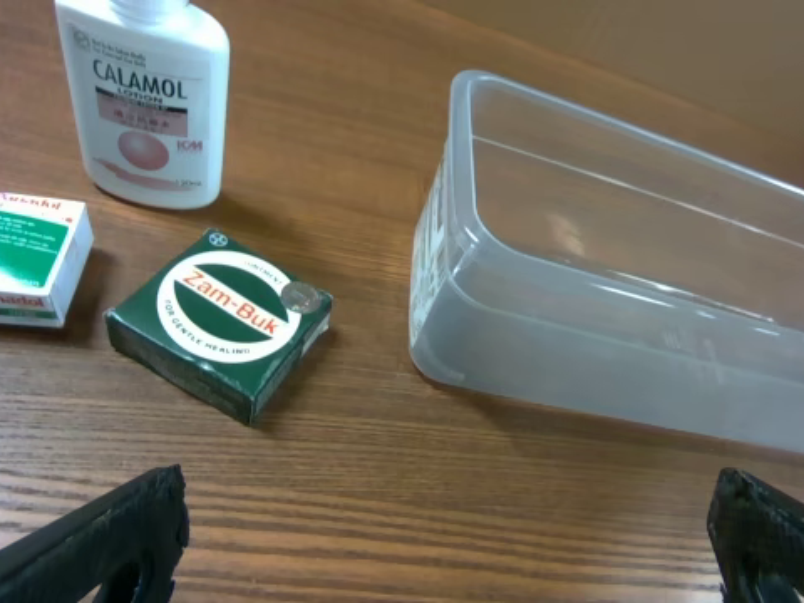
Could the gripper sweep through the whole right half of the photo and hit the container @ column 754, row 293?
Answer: Yes
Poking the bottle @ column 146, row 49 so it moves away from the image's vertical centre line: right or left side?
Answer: Right
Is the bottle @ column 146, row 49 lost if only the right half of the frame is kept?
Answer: Yes
